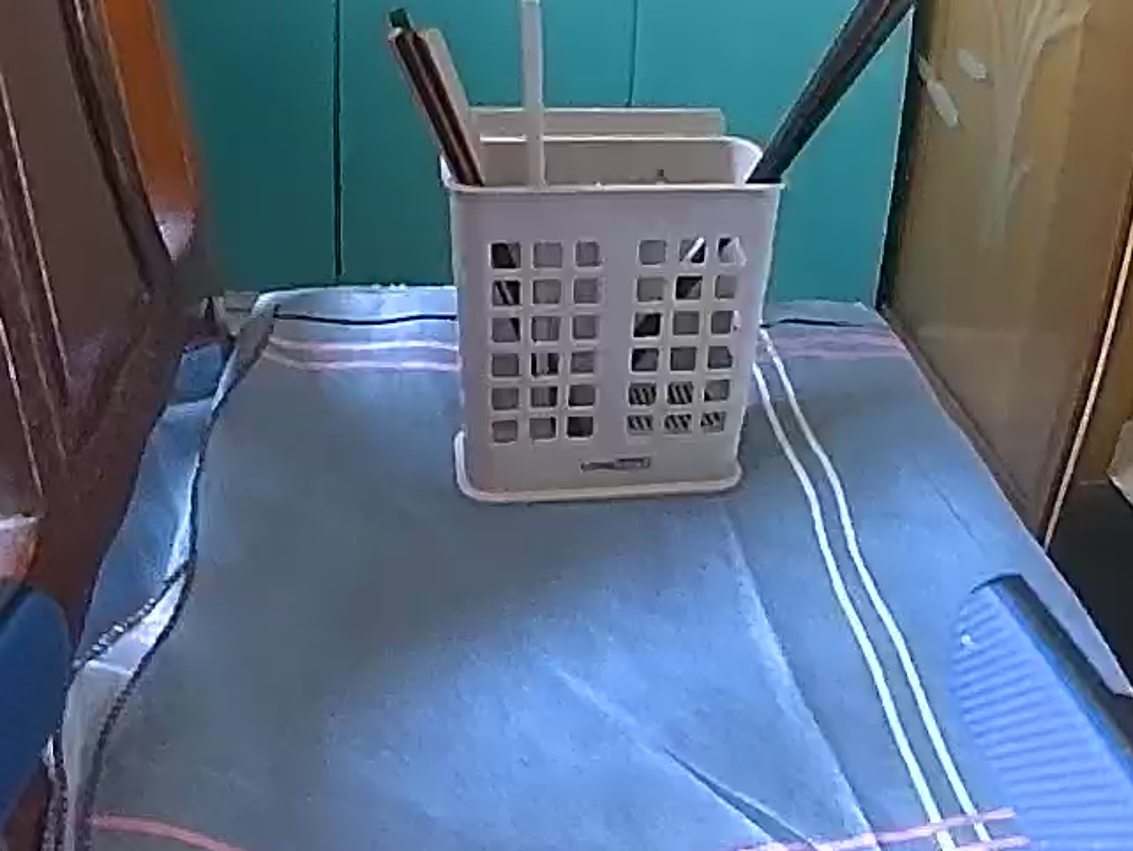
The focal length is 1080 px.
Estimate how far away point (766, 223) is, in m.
0.450
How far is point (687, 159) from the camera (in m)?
0.498
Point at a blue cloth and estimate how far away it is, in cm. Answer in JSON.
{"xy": [595, 823], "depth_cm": 31.3}
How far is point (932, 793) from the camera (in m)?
0.312
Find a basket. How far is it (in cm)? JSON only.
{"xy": [615, 288], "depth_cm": 45.3}
